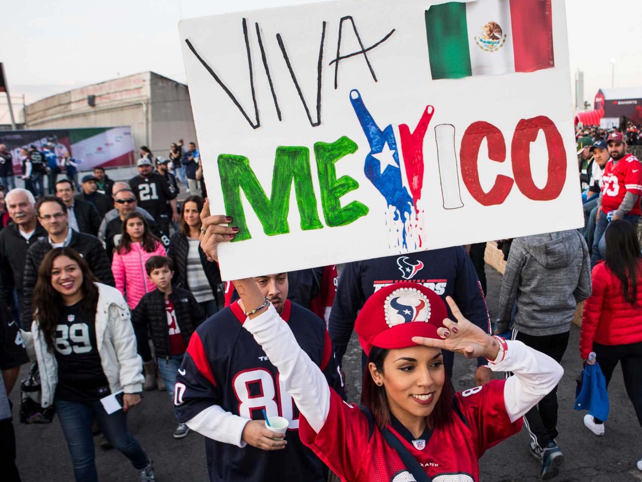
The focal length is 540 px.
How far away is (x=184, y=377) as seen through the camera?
94.2 inches

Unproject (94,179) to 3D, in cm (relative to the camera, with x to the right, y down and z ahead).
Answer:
(-372, -101, 896)

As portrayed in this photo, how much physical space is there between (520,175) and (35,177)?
18.8 metres

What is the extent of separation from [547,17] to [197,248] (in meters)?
4.40

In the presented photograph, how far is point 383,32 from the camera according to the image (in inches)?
71.7

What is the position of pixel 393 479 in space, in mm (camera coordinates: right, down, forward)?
(239, 781, 1750)

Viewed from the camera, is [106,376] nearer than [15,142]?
Yes

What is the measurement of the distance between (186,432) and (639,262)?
386 centimetres

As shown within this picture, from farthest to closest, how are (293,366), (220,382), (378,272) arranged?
(378,272), (220,382), (293,366)

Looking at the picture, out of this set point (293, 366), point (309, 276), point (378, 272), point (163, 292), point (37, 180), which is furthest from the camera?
point (37, 180)

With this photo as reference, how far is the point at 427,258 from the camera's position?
3097mm

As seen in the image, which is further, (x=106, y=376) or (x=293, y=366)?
(x=106, y=376)

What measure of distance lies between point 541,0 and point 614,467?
333 cm

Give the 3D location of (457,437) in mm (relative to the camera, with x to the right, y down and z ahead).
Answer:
(482, 692, 1874)

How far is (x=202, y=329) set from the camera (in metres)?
2.42

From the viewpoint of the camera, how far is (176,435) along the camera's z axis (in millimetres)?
4686

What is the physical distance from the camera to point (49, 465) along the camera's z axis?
4.41 metres

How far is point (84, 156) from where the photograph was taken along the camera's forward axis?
26784mm

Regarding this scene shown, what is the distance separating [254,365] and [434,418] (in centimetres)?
86

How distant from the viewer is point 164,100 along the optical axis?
3196 centimetres

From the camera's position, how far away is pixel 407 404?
1.81 meters

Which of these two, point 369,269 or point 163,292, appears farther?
point 163,292

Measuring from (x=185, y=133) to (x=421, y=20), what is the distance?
3241 centimetres
